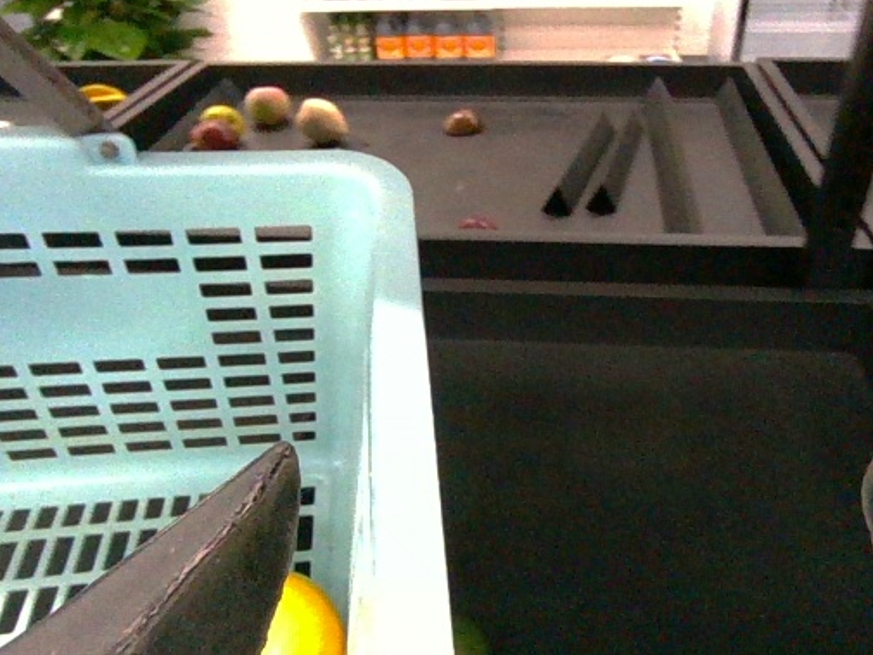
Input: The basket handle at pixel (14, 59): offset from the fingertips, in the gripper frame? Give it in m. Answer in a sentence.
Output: The hand-frame displacement from the fingertips to the basket handle at pixel (14, 59) is 0.200 m to the left, 0.026 m up and 0.194 m forward.
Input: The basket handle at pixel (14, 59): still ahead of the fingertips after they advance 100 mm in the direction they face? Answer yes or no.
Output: Yes.
